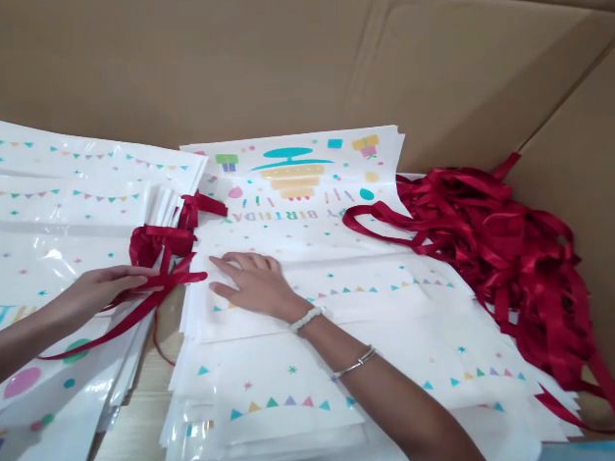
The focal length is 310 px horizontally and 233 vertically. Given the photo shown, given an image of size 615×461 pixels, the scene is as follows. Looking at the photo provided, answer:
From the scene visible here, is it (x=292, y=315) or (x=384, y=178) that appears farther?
(x=384, y=178)

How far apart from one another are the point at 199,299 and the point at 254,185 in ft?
1.10

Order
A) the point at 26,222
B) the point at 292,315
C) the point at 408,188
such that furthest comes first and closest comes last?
the point at 408,188 > the point at 26,222 > the point at 292,315

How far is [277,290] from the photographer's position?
39.7 centimetres

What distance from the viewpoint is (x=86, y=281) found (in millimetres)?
331

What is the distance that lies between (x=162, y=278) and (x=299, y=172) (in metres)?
0.37

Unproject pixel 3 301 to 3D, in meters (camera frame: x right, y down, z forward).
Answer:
(-0.405, 0.125, 0.399)

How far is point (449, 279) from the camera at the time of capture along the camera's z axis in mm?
496

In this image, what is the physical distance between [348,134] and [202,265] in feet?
1.31

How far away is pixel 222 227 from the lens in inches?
21.33

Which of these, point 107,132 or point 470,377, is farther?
point 107,132

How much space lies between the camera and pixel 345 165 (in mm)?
626

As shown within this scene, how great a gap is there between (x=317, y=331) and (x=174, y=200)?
34.5cm

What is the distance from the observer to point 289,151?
60.1 centimetres

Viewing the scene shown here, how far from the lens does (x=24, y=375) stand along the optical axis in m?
0.34

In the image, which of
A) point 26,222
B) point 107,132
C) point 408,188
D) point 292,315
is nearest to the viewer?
point 292,315

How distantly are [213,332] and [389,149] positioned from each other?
1.701ft

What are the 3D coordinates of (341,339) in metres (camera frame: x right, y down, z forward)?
(0.039, 0.168, 0.356)

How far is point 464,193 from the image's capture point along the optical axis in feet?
2.02

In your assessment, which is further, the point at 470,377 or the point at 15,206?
the point at 15,206

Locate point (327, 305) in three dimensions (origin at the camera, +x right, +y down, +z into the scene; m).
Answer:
(0.027, 0.140, 0.428)

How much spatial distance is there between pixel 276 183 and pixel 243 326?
38.7 centimetres

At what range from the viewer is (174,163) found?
522 millimetres
